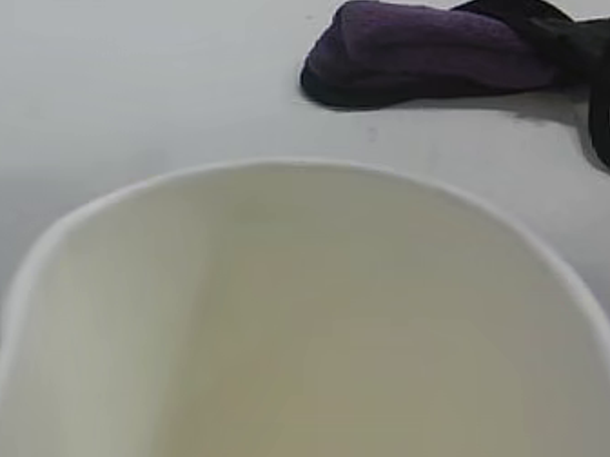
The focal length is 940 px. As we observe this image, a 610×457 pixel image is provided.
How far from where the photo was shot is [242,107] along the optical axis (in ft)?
1.189

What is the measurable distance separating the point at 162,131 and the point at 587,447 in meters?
0.272

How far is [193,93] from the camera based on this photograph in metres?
0.372

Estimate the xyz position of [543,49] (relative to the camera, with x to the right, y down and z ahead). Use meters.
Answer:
(0.088, -0.066, 0.346)

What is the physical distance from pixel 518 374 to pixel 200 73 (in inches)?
10.89

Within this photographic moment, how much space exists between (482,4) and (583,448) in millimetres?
286

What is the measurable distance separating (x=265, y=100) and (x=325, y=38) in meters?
0.034

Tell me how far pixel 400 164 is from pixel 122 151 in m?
0.102

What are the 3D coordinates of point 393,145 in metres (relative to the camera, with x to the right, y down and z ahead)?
(0.032, -0.030, 0.339)

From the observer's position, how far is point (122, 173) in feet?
1.100

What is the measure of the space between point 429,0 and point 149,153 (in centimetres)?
15.5

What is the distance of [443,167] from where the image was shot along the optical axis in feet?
1.081

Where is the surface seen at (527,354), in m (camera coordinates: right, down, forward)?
(0.031, 0.018, 0.131)

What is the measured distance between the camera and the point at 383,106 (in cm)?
35.9

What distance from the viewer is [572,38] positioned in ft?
1.127

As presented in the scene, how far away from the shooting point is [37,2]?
43.8cm

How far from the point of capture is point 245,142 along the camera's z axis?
0.346 m

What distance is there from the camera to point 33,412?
10.8cm
